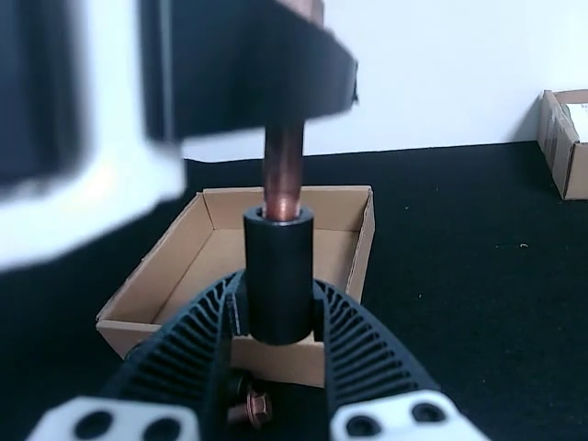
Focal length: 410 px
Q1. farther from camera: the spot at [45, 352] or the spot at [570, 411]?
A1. the spot at [45, 352]

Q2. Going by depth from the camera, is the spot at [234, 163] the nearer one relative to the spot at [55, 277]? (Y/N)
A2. N

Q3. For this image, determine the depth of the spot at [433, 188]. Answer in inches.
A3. 15.5 in

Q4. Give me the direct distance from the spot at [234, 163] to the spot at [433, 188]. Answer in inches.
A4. 10.1 in

